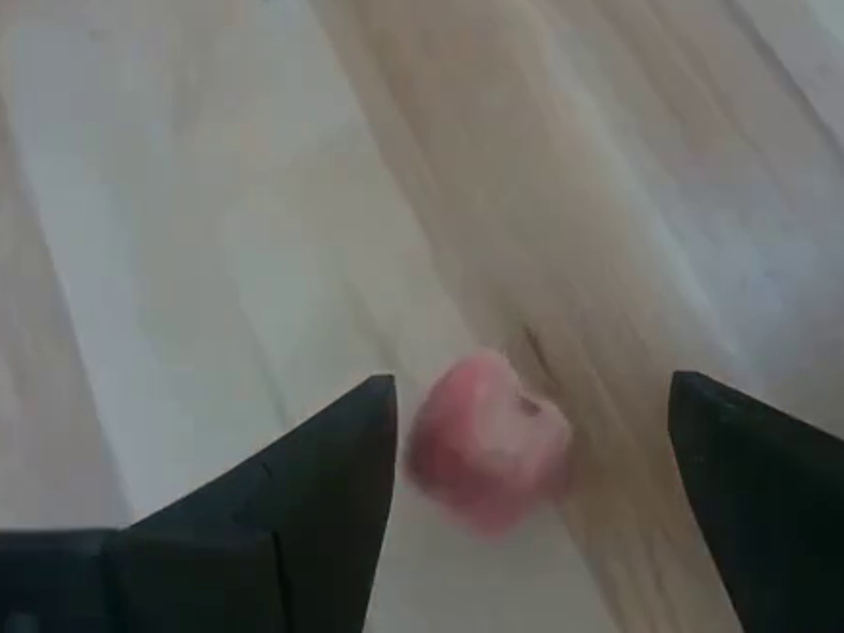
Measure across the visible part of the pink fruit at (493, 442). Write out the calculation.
Physical size ≈ 2.5 cm
Edges: (440, 501), (537, 395)
Apparent size = √((537 - 440)² + (501 - 395)²) = 144 px
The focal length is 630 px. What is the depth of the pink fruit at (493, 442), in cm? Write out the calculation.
Depth = focal length · physical size / apparent size = 630 · 2.5 / 144 = 10.9 cm
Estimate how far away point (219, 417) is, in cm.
13.7
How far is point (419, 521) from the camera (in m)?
0.123
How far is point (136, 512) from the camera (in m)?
0.138
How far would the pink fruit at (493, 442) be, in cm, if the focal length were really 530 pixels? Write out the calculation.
Depth = focal length · physical size / apparent size = 530 · 2.5 / 144 = 9.2 cm
